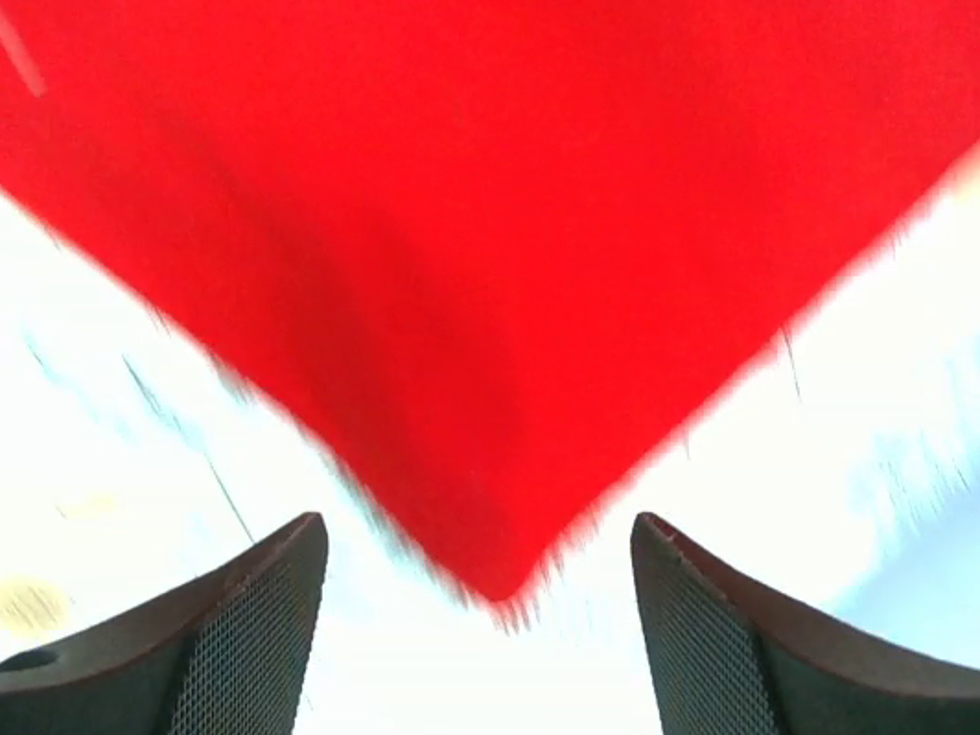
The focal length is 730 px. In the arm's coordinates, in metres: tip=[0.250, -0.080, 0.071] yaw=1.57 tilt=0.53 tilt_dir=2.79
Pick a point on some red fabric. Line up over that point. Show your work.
Red fabric: at (489, 221)
Going straight down, the gripper lands at: (436, 421)
Gap right in the image: about 0.015 m
Gap up in the image: about 0.055 m
Image right, in the arm's axes = (cos(yaw), sin(yaw)) = (cos(1.57), sin(1.57)) = (0.001, 1.000)
Image up, in the arm's axes = (-sin(yaw), cos(yaw)) = (-1.000, 0.001)
Move = gap right * image right + gap up * image up = 0.015 * (0.001, 1.000) + 0.055 * (-1.000, 0.001) = (-0.055, 0.015) m
Target = tip + move = (0.250, -0.080) + (-0.055, 0.015) = (0.195, -0.065) m
Distance to move = sqrt((-0.055)^2 + 0.015^2) = 0.057 m
Lined up already (within 0.02 m)? 0.057 >= 0.02, so no
